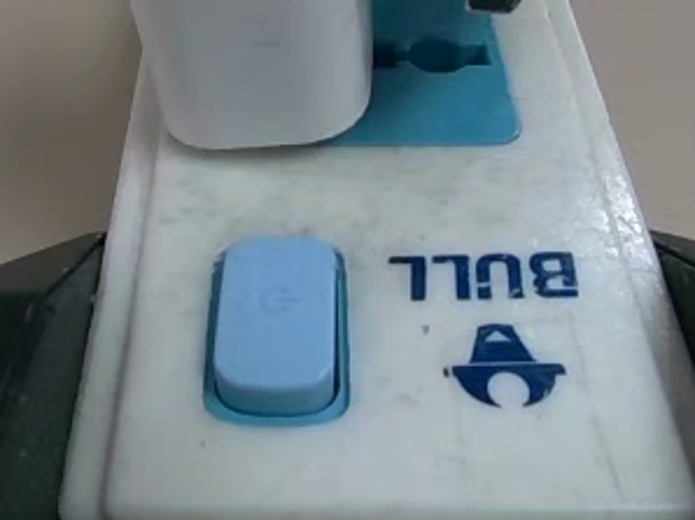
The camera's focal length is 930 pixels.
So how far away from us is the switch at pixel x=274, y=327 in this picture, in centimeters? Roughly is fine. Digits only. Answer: 9
